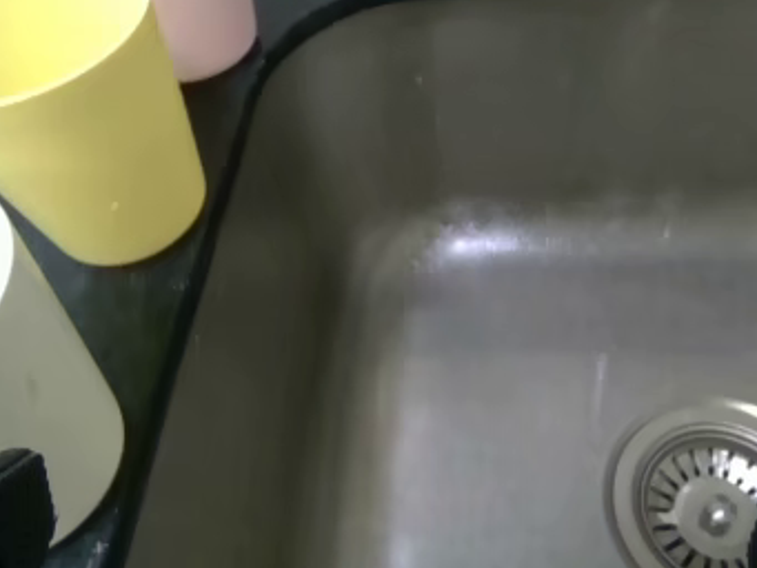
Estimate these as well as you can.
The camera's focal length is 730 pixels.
If a robot that mixes up left and right were told to grab the one on the right in this view, which of the yellow cup near 27,65 or the drain near 702,458 would it grab?
The yellow cup
Would moving the gripper rightward in the image take it from the drain near 702,458 toward the yellow cup near 27,65?
No
A shout from the camera bounces off each object. Which of the yellow cup near 27,65 or the drain near 702,458 sends its echo back slower?
The drain
To drag a selection box from the center of the drain near 702,458 to the center of the yellow cup near 27,65 in top-origin pixel coordinates, would the y displacement be negative or positive?
Negative
With y measured downward from the top of the image, whose center has the higher y number, the drain near 702,458 or the yellow cup near 27,65?
The drain
